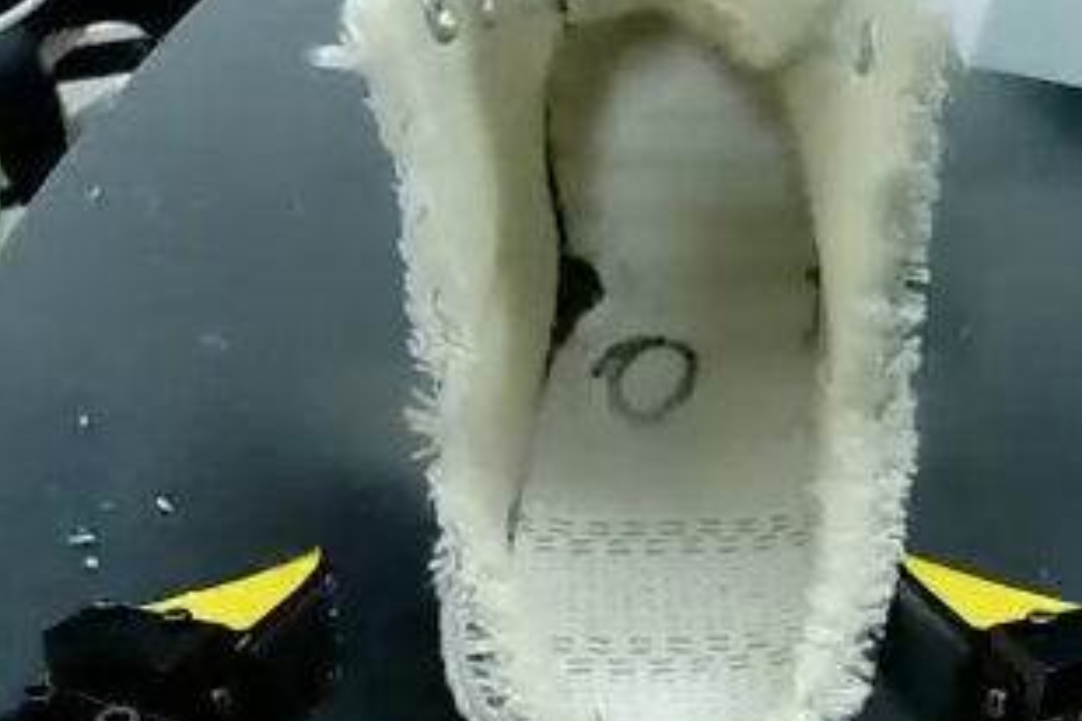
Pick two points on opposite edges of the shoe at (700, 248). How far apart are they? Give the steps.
Physical size ≈ 8.0 cm
Edges: (408, 309), (933, 200)
Size in the image = √((933 - 408)² + (309 - 200)²) = 536 px
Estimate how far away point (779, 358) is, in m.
0.169
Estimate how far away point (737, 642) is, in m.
0.124
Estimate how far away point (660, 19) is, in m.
0.177
